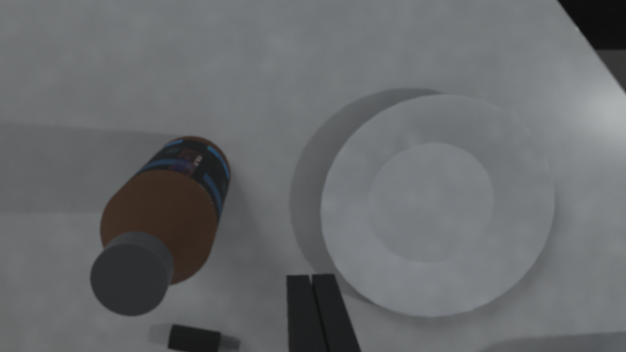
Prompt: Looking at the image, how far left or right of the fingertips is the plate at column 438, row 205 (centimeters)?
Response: 11.3 centimeters right, more or less.

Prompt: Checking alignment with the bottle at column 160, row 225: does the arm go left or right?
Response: Left!

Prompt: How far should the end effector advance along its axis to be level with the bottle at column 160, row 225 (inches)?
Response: Close to 3.8 inches.

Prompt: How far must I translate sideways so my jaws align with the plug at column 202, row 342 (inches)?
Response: Approximately 2.1 inches left.

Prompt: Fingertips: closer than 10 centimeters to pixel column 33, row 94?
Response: no

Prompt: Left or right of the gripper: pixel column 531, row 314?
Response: right

